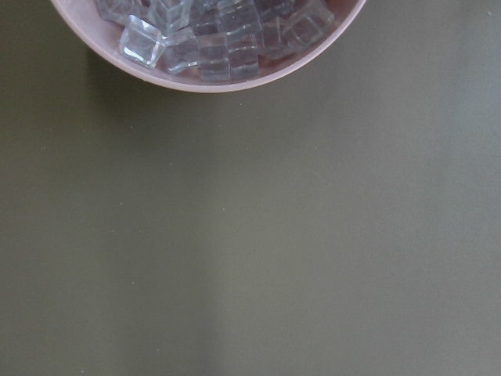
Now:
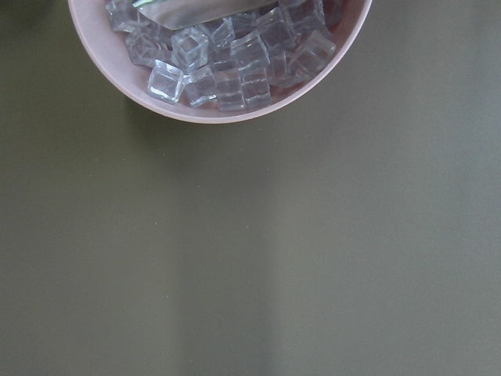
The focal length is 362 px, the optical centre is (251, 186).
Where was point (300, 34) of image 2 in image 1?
[293, 1]
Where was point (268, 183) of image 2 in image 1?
[248, 163]
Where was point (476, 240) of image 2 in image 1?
[450, 225]
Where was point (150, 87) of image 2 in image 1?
[123, 47]
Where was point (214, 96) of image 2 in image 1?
[195, 63]
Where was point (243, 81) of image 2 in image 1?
[231, 48]
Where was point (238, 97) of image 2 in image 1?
[222, 66]
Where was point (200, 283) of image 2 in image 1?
[169, 268]
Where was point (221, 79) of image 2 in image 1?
[204, 44]
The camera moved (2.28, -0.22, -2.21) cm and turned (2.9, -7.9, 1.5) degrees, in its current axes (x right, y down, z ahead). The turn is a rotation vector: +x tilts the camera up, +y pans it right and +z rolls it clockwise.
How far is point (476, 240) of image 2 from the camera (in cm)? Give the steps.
Match in image 1: (450, 225)
Lens distortion: small
With the camera's turn undone = (450, 225) rotated by (-2.9, 7.9, -1.5) degrees = (524, 242)
Shift in x = 524 − 476 = 48 px
Pixels from centre = 524 − 251 = 273 px
Depth = (focal length × move right − pixels from centre × move ahead) ÷ shift = (362 × 2.28 − 273 × (-2.21)) ÷ 48 = (825.36 − (-603.33)) ÷ 48 = 1428.69 ÷ 48 = 29.8 cm
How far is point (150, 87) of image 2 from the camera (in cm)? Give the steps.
Match in image 1: (123, 47)
Lens distortion: small
With the camera's turn undone = (123, 47) rotated by (-2.9, 7.9, -1.5) degrees = (175, 75)
Shift in x = 175 − 150 = 25 px
Pixels from centre = 175 − 251 = -76 px
Depth = (focal length × move right − pixels from centre × move ahead) ÷ shift = (362 × 2.28 − (-76) × (-2.21)) ÷ 25 = (825.36 − 167.96) ÷ 25 = 657.4 ÷ 25 = 26.3 cm
